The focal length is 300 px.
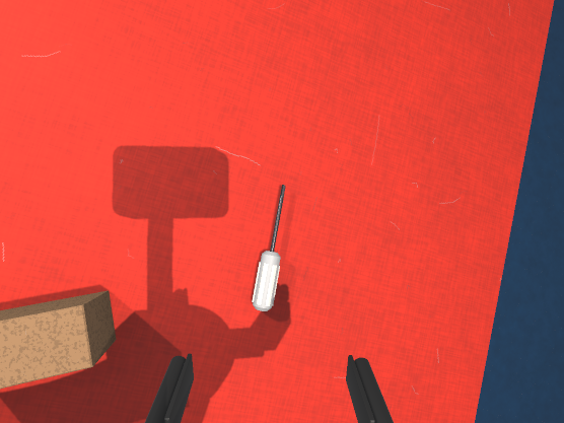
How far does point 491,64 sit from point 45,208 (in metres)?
0.438

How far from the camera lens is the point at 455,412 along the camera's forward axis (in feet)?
0.947

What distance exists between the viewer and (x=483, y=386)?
137.5 centimetres

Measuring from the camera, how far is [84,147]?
8.84 inches

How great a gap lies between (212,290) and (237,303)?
2.4 centimetres

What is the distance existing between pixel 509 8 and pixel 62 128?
45.6cm

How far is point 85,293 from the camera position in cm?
21.6

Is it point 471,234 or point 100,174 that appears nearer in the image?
point 100,174

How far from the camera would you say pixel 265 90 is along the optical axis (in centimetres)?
26.6

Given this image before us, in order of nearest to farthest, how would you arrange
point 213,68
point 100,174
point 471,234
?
point 100,174 → point 213,68 → point 471,234

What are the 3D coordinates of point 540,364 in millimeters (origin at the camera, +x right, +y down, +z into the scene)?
(1219, 728, 1465)

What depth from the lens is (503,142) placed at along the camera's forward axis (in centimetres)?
32.8

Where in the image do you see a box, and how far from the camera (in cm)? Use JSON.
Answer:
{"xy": [25, 344], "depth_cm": 16.2}

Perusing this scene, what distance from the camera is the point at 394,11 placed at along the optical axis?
0.306 meters

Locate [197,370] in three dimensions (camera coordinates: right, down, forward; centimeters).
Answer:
(-6.8, 12.6, 23.2)

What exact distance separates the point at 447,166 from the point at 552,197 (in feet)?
5.638

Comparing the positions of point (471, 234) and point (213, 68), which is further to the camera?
point (471, 234)

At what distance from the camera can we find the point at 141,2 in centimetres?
24.5

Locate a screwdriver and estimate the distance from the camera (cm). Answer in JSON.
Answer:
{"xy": [268, 270], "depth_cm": 23.7}
